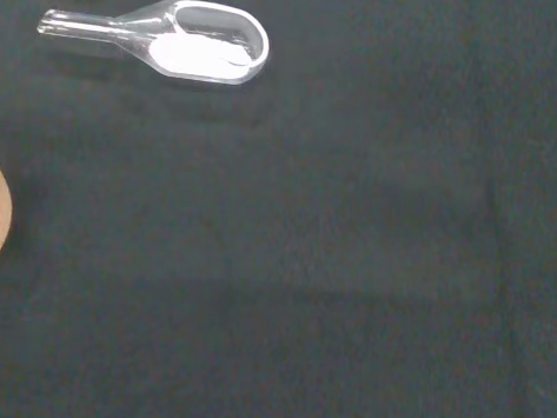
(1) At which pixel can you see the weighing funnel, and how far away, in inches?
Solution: (190, 38), 13.3 inches
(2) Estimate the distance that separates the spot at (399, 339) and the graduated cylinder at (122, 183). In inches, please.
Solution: I'd need a view that shows the graduated cylinder, and this one doesn't.
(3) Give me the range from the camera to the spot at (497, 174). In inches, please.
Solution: 13.0 inches
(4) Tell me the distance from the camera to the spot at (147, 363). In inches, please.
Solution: 11.1 inches
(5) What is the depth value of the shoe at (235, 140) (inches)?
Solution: No shoe in view, so I can't say.
